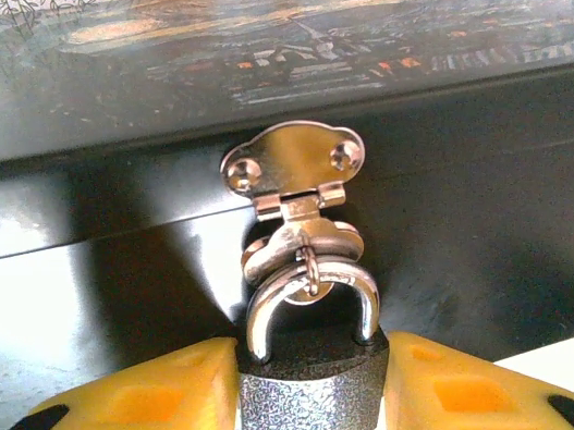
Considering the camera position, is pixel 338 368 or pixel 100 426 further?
pixel 338 368

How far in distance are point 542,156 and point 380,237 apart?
3.6cm

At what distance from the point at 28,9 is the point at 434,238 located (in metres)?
0.210

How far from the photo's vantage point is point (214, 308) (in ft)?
0.273

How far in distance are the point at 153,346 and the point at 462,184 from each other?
68 millimetres

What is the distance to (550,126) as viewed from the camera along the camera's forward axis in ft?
0.256

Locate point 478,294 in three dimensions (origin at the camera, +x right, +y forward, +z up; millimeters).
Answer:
(46, 102, -19)

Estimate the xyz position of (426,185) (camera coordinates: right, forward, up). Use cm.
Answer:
(2.6, 7.9, 0.6)

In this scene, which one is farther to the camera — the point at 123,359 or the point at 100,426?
the point at 123,359

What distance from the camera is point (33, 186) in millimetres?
63

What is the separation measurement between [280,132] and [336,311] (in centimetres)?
4.2

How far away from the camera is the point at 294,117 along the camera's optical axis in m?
0.065

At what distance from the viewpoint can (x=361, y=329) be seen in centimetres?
8.5

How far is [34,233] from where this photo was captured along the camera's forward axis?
0.218 feet

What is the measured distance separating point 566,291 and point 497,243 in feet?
0.125

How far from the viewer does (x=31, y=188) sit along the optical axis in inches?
2.47

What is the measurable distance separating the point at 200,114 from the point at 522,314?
0.099 metres

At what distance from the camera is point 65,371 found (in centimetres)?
8.2

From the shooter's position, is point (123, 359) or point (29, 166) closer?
point (29, 166)

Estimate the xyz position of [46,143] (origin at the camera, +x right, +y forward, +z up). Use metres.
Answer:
(-0.037, 0.065, 0.011)

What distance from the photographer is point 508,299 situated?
4.22 inches
